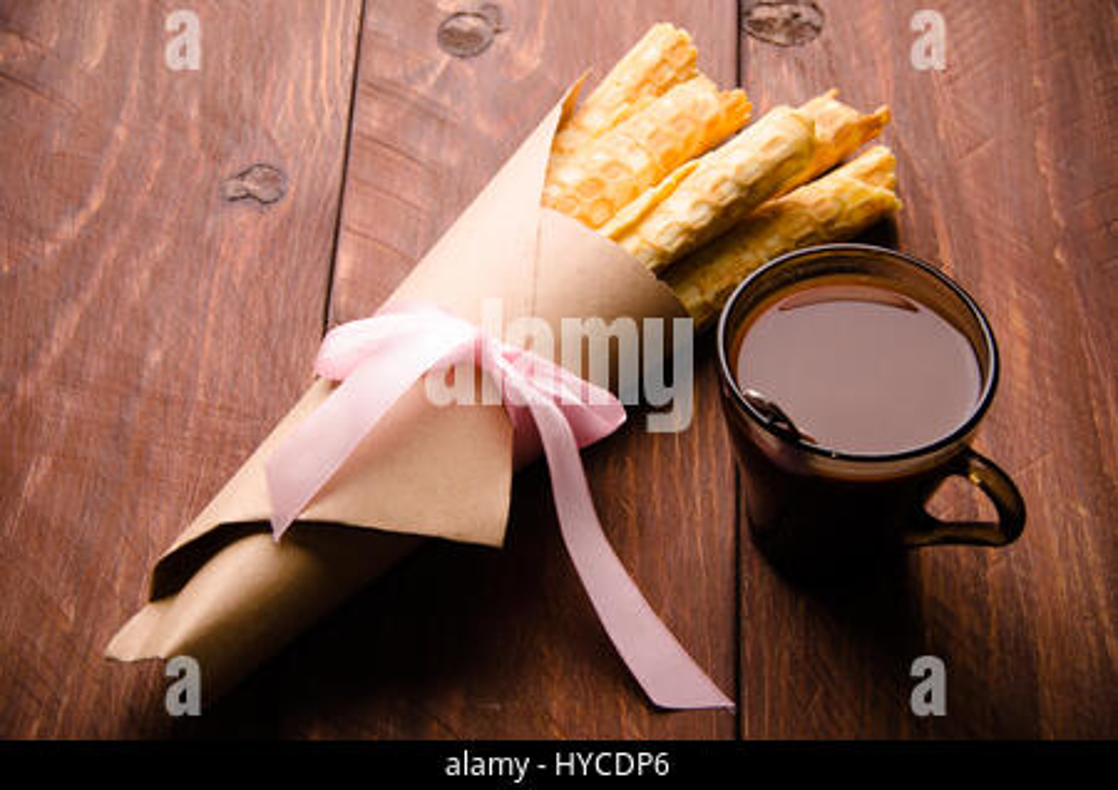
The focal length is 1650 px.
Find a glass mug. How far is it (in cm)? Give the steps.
Location: (848, 485)
Edges: (826, 247), (878, 560)
Size in the image = √((878 - 826)² + (560 - 247)²) = 317 px
Real size ≈ 8.7 cm
Depth = focal length · real size / size in the image = 1650 · 8.7 / 317 = 45.3 cm
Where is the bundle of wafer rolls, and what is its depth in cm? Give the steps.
Location: (532, 257)
Edges: (122, 659), (831, 93)
Size in the image = √((831 - 122)² + (659 - 93)²) = 907 px
Real size ≈ 27.1 cm
Depth = focal length · real size / size in the image = 1650 · 27.1 / 907 = 49.3 cm
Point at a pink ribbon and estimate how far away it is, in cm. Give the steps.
Location: (535, 416)
Edges: (331, 331), (729, 699)
Size in the image = √((729 - 331)² + (699 - 331)²) = 542 px
Real size ≈ 15.6 cm
Depth = focal length · real size / size in the image = 1650 · 15.6 / 542 = 47.5 cm
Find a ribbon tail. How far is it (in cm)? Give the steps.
Location: (617, 582)
Edges: (527, 396), (684, 709)
Size in the image = √((684 - 527)² + (709 - 396)²) = 350 px
Real size ≈ 10.2 cm
Depth = focal length · real size / size in the image = 1650 · 10.2 / 350 = 48.1 cm
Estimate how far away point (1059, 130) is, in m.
0.563
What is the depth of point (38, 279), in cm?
54.8
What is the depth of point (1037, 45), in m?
0.582
